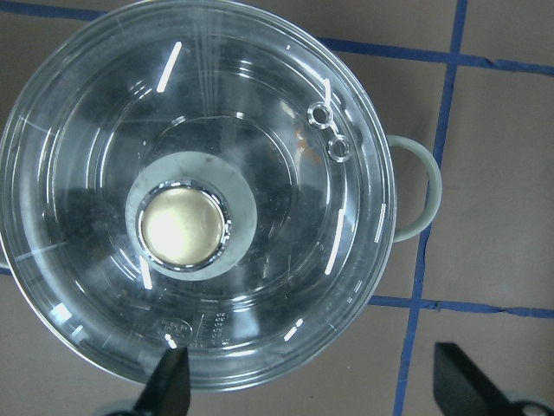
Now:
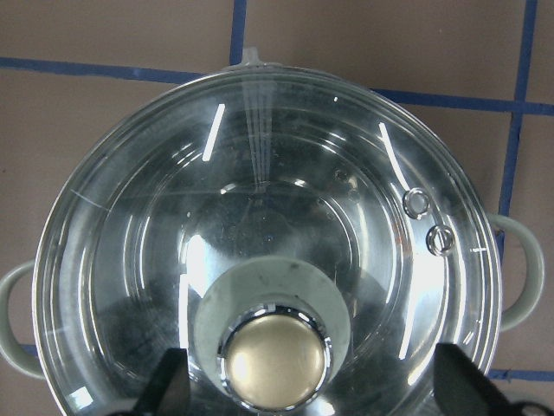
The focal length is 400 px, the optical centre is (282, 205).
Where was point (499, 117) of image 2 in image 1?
[435, 68]
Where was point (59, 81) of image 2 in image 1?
[31, 23]
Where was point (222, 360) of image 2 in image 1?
[138, 223]
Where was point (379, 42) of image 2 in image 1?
out of view
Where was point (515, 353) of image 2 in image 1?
[445, 285]
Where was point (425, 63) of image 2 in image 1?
[368, 15]
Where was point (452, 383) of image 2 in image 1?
on the gripper
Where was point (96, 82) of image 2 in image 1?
[65, 24]
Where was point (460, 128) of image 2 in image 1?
[399, 77]
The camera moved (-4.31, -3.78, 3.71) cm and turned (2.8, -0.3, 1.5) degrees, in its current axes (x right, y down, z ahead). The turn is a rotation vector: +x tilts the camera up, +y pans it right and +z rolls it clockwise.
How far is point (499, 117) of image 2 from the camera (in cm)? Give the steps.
In image 1: (435, 68)
Lens distortion: small
Without the rotation = (435, 68) rotated by (-2.8, 0.3, -1.5) degrees = (432, 85)
Parallax in x = 432 - 499 = -67 px
Pixels from centre = 432 - 282 = 150 px
Depth = (focal length · move right - pixels from centre · move ahead) / parallax = (400 · (-4.31) - 150 · 3.71) / (-67) = (-1724 - 556.5) / (-67) = -2280.5 / (-67) = 34.0 cm
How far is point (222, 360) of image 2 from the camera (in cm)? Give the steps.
In image 1: (138, 223)
Lens distortion: small
Without the rotation = (138, 223) rotated by (-2.8, 0.3, -1.5) degrees = (141, 246)
Parallax in y = 246 - 360 = -114 px
Pixels from centre = 246 - 205 = 41 px
Depth = (focal length · move down - pixels from centre · move ahead) / parallax = (400 · (-3.78) - 41 · 3.71) / (-114) = (-1512 - 152.11) / (-114) = -1664.11 / (-114) = 14.6 cm
